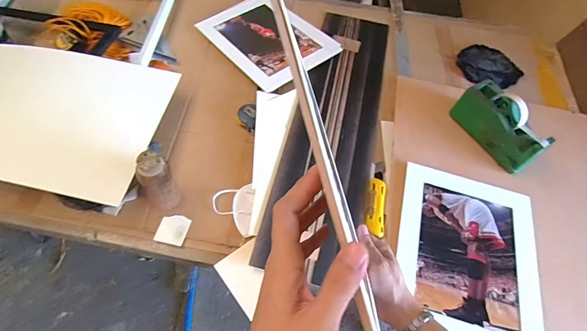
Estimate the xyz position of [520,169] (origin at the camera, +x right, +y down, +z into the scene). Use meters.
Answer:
(0.488, 0.009, 0.781)

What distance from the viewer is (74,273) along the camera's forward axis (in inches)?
51.55

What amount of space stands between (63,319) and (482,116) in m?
1.485

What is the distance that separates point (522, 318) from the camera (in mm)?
659

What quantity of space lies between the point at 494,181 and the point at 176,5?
3.250 ft

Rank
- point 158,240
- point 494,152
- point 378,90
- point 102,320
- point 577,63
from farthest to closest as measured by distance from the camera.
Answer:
point 577,63 → point 102,320 → point 378,90 → point 494,152 → point 158,240

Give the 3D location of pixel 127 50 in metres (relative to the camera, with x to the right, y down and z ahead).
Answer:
(-0.447, -0.308, 0.892)

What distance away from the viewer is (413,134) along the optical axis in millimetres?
846

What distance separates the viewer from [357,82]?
0.921 metres

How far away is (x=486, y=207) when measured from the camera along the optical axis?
74.9 cm

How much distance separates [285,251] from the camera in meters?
0.252

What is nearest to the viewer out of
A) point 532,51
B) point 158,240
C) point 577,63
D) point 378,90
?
point 158,240

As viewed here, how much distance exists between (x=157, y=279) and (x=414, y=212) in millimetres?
1057

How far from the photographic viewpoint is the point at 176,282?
4.356 feet

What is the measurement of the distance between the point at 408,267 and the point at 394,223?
0.286 feet

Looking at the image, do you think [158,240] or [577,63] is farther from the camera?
[577,63]

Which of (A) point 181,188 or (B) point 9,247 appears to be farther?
(B) point 9,247

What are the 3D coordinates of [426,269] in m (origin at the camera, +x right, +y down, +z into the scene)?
(0.249, 0.196, 0.672)

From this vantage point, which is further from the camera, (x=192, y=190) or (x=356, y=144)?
(x=356, y=144)

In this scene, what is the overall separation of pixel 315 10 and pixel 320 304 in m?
1.008

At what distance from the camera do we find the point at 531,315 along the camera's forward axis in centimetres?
65.7

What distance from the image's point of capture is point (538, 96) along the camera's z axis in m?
0.951

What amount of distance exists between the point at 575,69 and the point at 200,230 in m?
1.694
